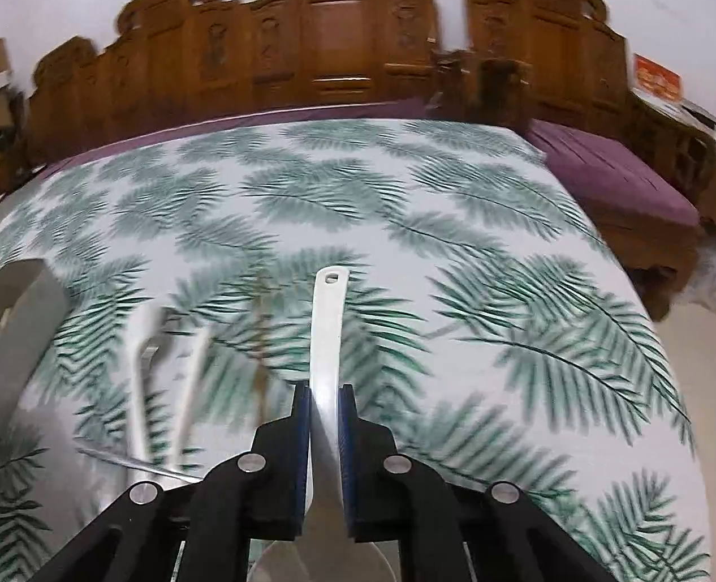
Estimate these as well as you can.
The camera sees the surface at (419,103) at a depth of 105.4cm.
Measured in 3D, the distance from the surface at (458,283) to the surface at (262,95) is 118.9cm.
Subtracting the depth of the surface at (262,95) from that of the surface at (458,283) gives -85.0cm.
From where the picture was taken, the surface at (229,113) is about 114.4cm away.
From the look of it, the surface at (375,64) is 103.3cm from the camera.
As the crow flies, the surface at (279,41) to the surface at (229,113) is 34.2cm.
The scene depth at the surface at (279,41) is 100.7cm.
